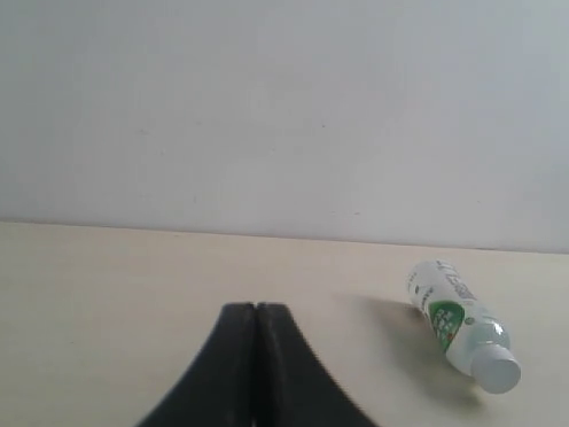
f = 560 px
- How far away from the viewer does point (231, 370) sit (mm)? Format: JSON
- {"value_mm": 88}
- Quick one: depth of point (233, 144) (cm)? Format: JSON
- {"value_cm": 70.8}
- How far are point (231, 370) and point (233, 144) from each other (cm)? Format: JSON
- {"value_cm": 63.2}
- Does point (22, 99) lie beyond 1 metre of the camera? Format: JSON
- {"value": false}
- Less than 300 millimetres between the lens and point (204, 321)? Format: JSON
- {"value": false}
